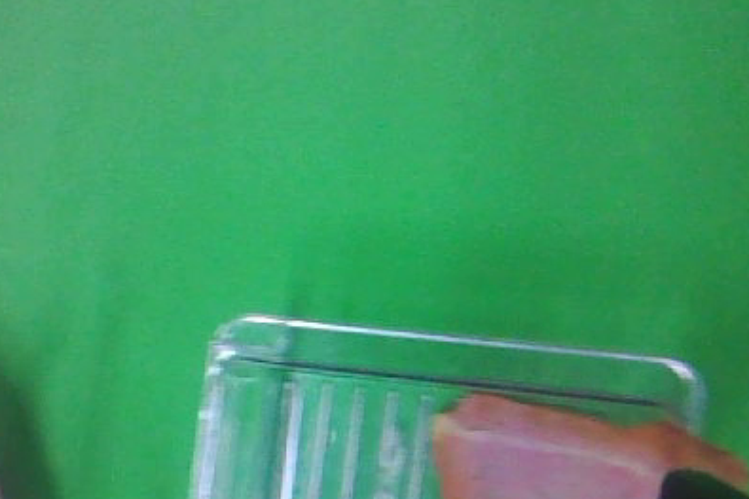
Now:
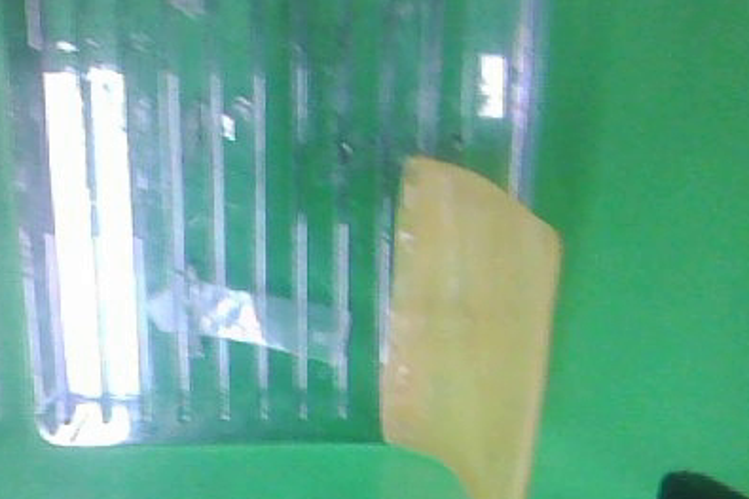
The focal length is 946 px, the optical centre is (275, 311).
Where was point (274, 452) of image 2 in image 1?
out of view
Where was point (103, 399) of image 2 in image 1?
out of view
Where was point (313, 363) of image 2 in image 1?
out of view
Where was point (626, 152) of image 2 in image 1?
out of view
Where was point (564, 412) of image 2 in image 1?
out of view
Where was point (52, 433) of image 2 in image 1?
out of view
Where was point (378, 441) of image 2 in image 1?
out of view
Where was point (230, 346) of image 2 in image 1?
out of view
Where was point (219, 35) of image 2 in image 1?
out of view
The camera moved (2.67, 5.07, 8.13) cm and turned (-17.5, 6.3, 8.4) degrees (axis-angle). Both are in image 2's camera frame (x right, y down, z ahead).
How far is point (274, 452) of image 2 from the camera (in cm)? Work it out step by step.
Match in image 1: out of view, so can't triangulate
Depth by eye ~ 27.0 cm
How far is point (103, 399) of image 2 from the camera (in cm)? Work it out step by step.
Match in image 1: out of view, so can't triangulate
Depth by eye ~ 26.8 cm
